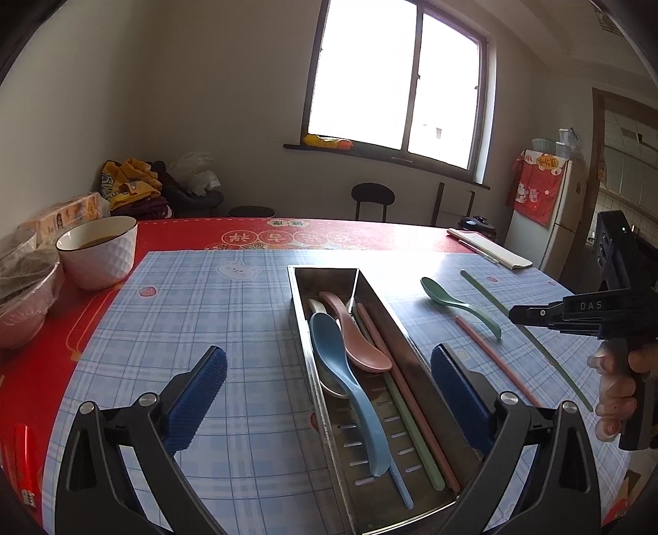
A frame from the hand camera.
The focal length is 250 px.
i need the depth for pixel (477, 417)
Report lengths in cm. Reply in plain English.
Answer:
The z-distance from the camera to pixel (477, 417) is 6.2 cm.
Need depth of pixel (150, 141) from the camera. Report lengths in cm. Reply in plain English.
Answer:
Looking through the camera, pixel (150, 141) is about 90.2 cm away.
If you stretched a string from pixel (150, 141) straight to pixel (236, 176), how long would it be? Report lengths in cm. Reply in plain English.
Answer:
The Euclidean distance from pixel (150, 141) to pixel (236, 176) measures 52.0 cm.
